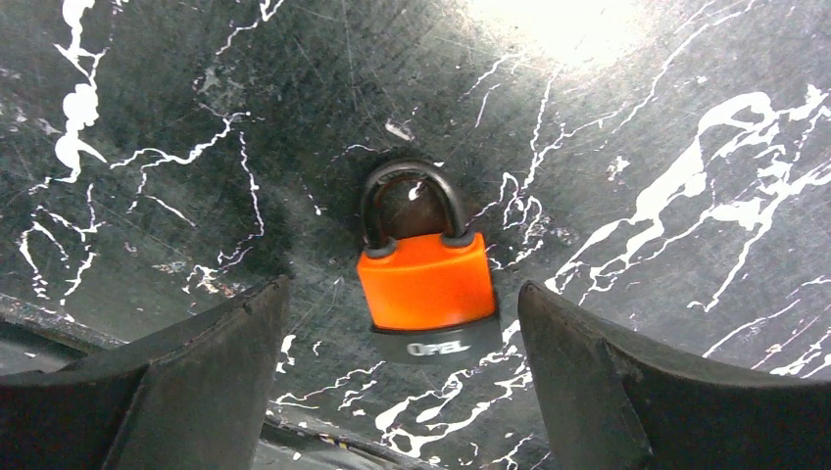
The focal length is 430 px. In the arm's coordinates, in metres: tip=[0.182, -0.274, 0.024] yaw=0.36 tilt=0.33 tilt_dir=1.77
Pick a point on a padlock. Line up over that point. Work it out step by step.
Padlock: at (422, 273)
Where the gripper would land: (401, 289)
Gap right in the picture: about 0.007 m
Gap up in the picture: about 0.015 m
Picture right, in the arm's axes = (cos(yaw), sin(yaw)) = (cos(0.36), sin(0.36)) = (0.936, 0.352)
Picture up, in the arm's axes = (-sin(yaw), cos(yaw)) = (-0.352, 0.936)
Move = gap right * picture right + gap up * picture up = 0.007 * (0.936, 0.352) + 0.015 * (-0.352, 0.936) = (0.001, 0.017) m
New position = tip + move = (0.182, -0.274) + (0.001, 0.017) = (0.183, -0.257) m
Length of the move = sqrt(0.001^2 + 0.017^2) = 0.017 m
Lined up before moving (within 0.02 m)? 0.017 < 0.02, so yes
